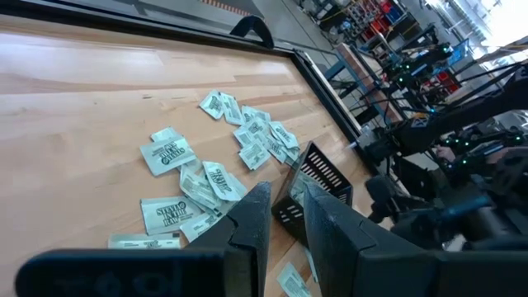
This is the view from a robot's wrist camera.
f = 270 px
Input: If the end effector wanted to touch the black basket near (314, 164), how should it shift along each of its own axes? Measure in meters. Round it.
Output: Right 0.07 metres, then down 0.12 metres, then forward 0.32 metres
